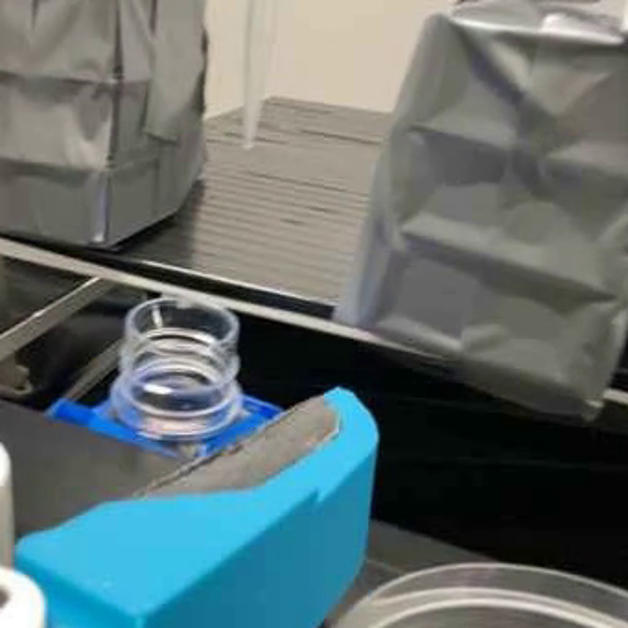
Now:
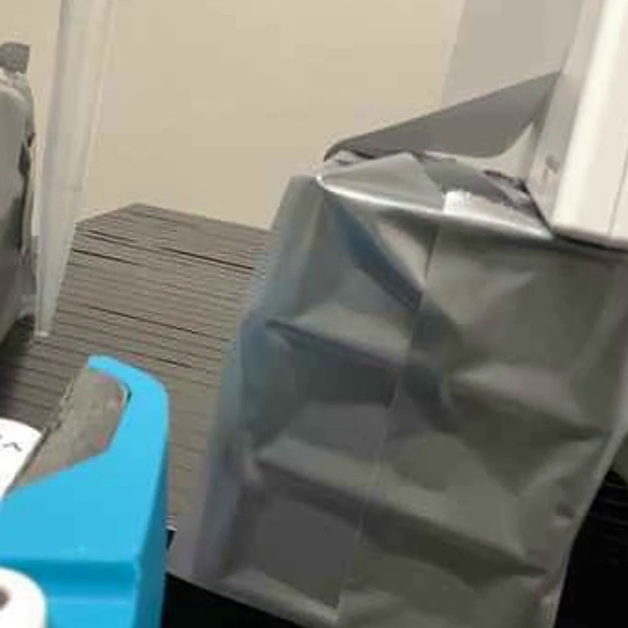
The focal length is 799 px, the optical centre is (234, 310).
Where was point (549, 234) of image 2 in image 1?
[621, 40]
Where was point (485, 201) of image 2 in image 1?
[575, 20]
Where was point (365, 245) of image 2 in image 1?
[482, 61]
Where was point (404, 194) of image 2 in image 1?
[513, 20]
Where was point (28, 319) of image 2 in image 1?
[202, 181]
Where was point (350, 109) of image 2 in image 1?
hidden
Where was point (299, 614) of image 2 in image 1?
[432, 345]
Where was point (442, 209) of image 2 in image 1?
[541, 27]
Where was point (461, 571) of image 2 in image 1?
[553, 303]
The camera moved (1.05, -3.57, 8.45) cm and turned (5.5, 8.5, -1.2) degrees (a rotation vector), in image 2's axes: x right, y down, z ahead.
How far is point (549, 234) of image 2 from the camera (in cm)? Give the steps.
Same point in image 1: (621, 40)
Lens distortion: too large to triangulate
Depth ≈ 16.3 cm
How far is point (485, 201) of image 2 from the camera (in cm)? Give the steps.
Same point in image 1: (575, 20)
Lens distortion: too large to triangulate
Depth ≈ 17.1 cm
